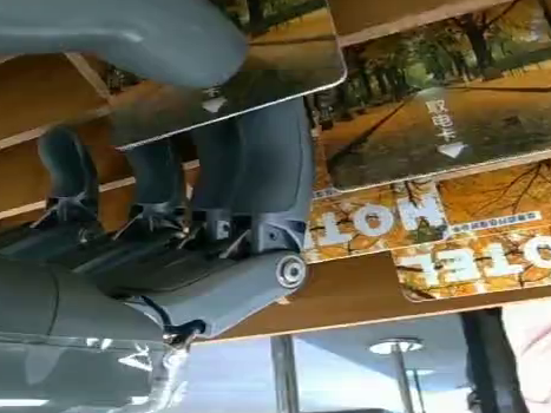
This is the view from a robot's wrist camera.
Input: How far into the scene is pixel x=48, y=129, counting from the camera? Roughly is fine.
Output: Roughly 164 millimetres.
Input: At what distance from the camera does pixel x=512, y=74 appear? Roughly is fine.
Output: Roughly 157 millimetres.
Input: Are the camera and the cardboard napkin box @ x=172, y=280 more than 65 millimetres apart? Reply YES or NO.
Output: Not in view.
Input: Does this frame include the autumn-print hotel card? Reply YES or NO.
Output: YES.
